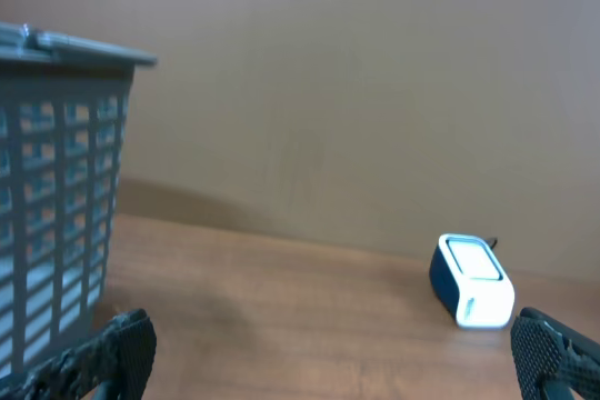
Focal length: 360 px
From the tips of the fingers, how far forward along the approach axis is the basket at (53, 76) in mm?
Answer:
157
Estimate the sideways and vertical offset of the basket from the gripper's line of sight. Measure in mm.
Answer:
left: 171 / up: 45
